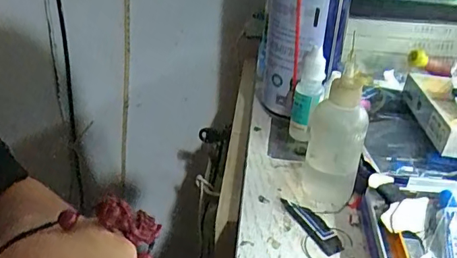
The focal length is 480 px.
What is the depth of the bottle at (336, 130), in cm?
31.6
